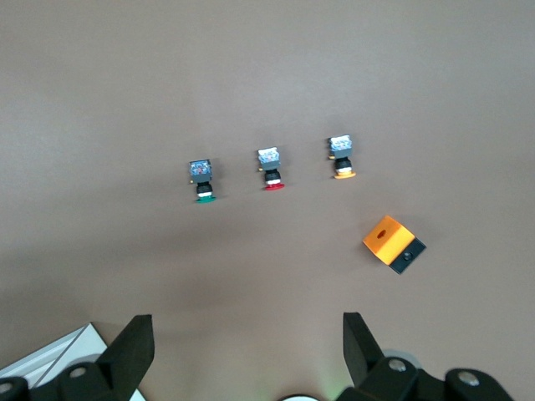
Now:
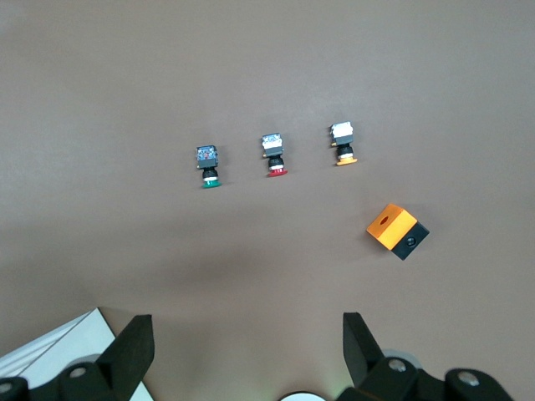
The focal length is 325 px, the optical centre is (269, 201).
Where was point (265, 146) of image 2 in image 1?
[261, 160]
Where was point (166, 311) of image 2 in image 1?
[162, 323]
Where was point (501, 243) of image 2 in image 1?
[493, 251]
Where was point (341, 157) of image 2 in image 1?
[339, 171]
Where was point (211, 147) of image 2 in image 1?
[205, 161]
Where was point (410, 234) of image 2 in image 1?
[408, 249]
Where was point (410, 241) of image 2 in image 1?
[407, 255]
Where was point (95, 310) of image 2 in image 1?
[89, 325]
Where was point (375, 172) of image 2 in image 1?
[373, 184]
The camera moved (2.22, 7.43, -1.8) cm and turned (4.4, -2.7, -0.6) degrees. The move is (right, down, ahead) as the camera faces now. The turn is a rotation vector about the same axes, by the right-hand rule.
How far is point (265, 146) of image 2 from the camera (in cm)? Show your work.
Match in image 1: (261, 160)
Lens distortion: small
Without the rotation = (261, 160) rotated by (-4.4, 2.7, 0.6) degrees = (277, 185)
Parallax in y = 185 - 146 = 39 px
Pixels from centre = 185 - 201 = -16 px
Depth = (focal length * move down - pixels from centre * move ahead) / parallax = (325 * 7.43 - (-16) * (-1.8)) / 39 = (2414.75 - 28.8) / 39 = 2385.95 / 39 = 61.2 cm
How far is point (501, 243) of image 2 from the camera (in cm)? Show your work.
Match in image 1: (493, 251)
Lens distortion: small
Without the rotation = (493, 251) rotated by (-4.4, 2.7, 0.6) degrees = (519, 282)
Parallax in y = 282 - 243 = 39 px
Pixels from centre = 282 - 201 = 81 px
Depth = (focal length * move down - pixels from centre * move ahead) / parallax = (325 * 7.43 - 81 * (-1.8)) / 39 = (2414.75 - (-145.8)) / 39 = 2560.55 / 39 = 65.7 cm
